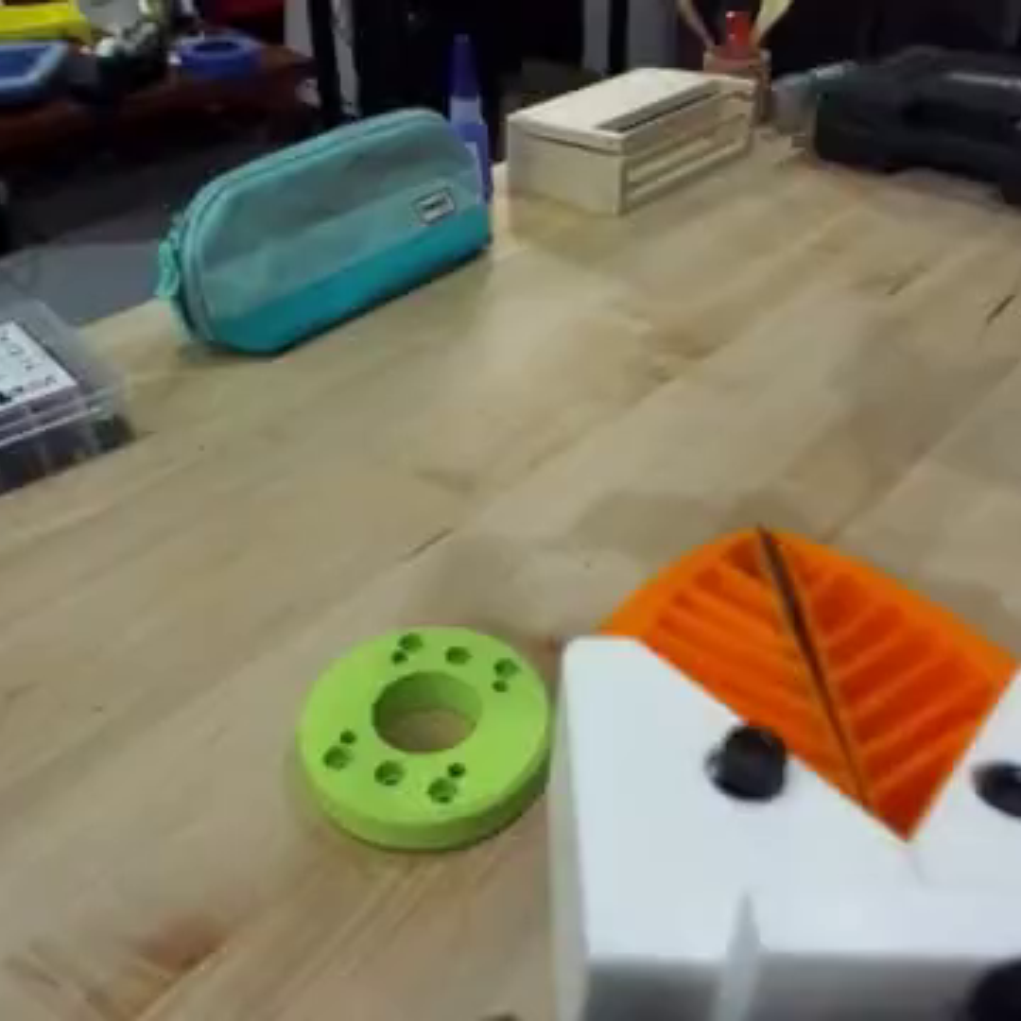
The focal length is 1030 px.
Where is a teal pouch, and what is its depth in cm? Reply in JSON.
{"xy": [341, 216], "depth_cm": 63.5}
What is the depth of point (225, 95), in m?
1.511
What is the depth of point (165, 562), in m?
0.460
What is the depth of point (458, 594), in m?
0.441
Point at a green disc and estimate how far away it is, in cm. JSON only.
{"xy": [412, 798], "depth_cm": 33.3}
